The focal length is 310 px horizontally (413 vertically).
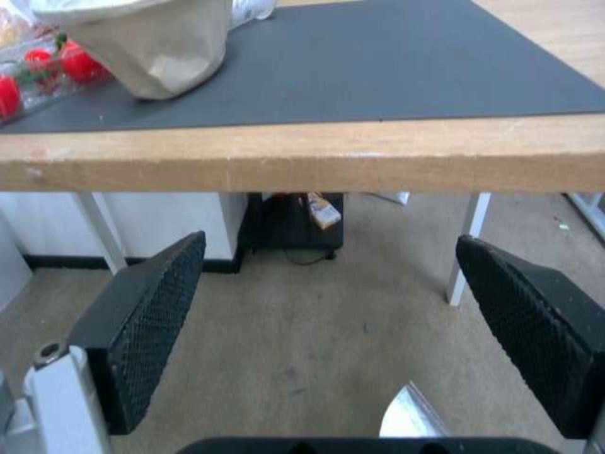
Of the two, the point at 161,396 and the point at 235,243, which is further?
the point at 235,243

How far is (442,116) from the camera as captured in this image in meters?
0.212

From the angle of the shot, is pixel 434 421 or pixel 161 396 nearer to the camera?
pixel 434 421

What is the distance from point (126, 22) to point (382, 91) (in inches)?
7.55

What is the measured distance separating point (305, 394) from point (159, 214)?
0.684 metres

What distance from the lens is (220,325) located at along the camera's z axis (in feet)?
3.367

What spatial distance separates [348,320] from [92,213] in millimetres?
887

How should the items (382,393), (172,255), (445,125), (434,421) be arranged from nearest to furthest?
(172,255)
(445,125)
(434,421)
(382,393)

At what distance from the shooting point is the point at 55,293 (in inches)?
46.13

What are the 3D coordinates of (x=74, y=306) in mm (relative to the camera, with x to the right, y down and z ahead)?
(-852, 208, 1125)

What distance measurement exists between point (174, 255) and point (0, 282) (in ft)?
4.950

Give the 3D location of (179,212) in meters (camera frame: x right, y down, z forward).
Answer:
(-0.434, -0.050, 1.064)

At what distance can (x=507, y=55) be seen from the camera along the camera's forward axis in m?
0.288

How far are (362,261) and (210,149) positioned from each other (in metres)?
1.016

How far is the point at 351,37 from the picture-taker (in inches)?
14.67

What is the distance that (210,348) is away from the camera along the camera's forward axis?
973 mm

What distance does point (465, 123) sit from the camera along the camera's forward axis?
0.203m

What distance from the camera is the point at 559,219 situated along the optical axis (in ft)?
4.107

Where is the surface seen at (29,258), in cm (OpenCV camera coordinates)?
(-112.7, 7.9, 124.1)

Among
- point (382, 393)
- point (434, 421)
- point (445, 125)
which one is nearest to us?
point (445, 125)

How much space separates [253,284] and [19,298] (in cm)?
91.3

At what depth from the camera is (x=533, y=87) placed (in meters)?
0.235

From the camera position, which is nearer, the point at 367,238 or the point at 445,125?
the point at 445,125
